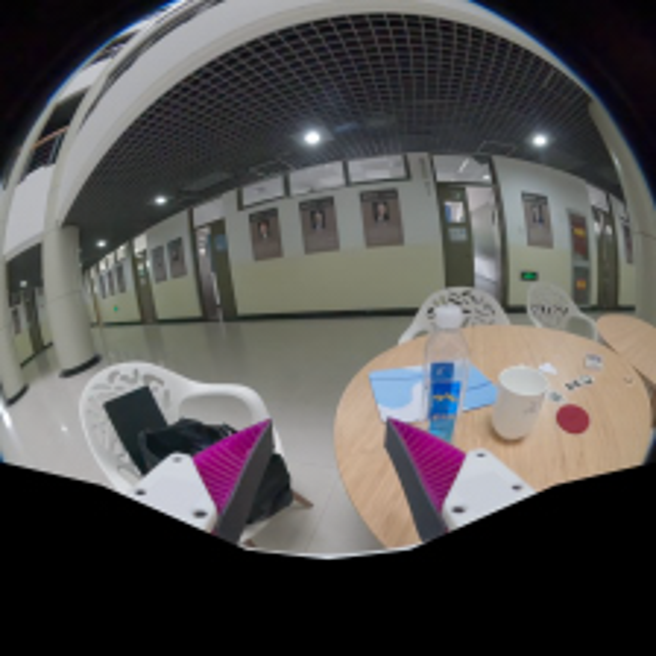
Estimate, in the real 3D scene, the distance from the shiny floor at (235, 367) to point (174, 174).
~269cm
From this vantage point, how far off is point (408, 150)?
~297cm
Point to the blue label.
(446, 390)
